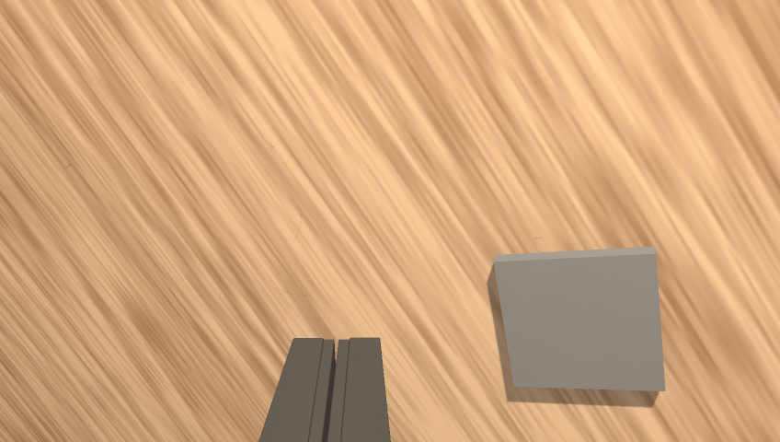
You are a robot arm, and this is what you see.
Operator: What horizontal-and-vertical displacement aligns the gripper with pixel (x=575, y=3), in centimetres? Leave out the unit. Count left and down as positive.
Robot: -6.7, -6.0
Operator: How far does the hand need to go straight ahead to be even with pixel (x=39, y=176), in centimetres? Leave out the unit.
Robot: 16.9
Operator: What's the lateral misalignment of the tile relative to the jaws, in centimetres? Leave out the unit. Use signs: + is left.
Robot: -7.9
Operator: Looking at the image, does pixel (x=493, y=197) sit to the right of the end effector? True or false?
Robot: True.
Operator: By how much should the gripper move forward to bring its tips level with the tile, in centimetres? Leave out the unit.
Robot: 7.9
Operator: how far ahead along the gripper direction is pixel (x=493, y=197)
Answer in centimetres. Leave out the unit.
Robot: 9.9
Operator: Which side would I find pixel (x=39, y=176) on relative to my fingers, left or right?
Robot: left
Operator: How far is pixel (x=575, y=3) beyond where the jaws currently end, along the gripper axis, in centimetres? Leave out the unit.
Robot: 9.6
